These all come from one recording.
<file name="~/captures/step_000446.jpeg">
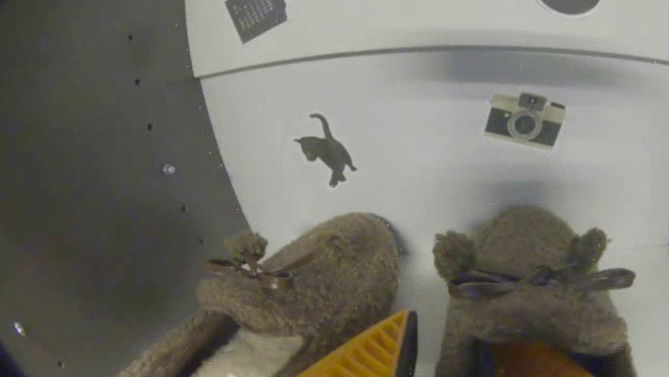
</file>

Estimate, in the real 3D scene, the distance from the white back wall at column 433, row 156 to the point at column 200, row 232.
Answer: 17.0 cm
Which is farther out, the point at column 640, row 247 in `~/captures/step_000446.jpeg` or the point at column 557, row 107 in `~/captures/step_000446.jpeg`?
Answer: The point at column 640, row 247 in `~/captures/step_000446.jpeg`
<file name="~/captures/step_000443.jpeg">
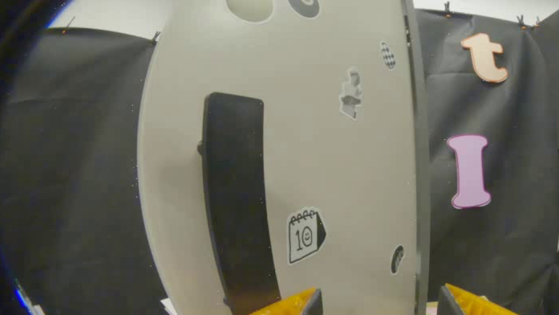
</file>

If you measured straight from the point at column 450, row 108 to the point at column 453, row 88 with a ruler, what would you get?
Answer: 9.6 cm
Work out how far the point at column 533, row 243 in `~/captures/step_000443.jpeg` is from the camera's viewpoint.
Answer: 60.9 cm
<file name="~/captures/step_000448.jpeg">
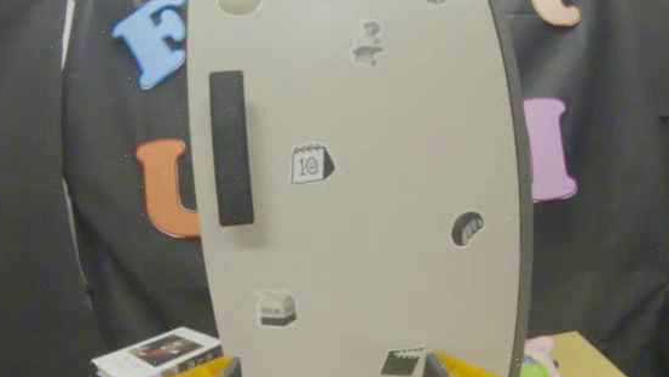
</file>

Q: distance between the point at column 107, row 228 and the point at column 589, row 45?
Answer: 154.1 cm
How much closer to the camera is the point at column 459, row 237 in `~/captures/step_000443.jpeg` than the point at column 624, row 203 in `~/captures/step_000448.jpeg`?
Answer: 14.7 cm
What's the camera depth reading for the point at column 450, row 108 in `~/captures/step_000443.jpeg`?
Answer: 81.6 cm
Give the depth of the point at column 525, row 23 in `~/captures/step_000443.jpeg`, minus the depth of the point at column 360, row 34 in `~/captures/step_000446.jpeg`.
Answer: 50.4 cm
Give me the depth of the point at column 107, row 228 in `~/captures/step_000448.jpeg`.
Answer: 103.1 cm
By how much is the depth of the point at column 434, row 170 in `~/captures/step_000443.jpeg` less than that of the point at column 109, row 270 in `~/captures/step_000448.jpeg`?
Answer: 22.7 cm
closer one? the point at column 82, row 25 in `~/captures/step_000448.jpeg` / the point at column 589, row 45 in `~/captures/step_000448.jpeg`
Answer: The point at column 589, row 45 in `~/captures/step_000448.jpeg`
